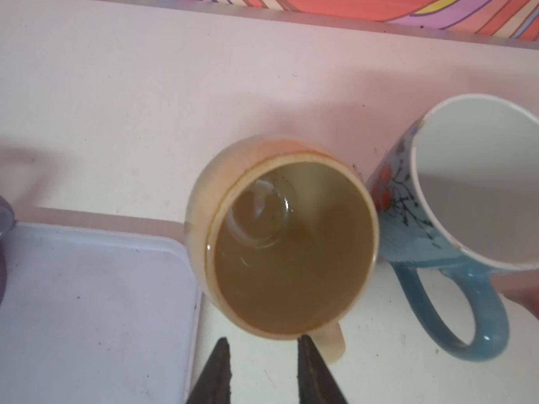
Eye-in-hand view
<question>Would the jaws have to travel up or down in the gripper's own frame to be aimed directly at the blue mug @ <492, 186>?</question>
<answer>The gripper should go up.</answer>
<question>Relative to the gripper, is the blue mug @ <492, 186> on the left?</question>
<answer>Nope.</answer>
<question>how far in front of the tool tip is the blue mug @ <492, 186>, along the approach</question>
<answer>The blue mug @ <492, 186>: 0.076 m.</answer>
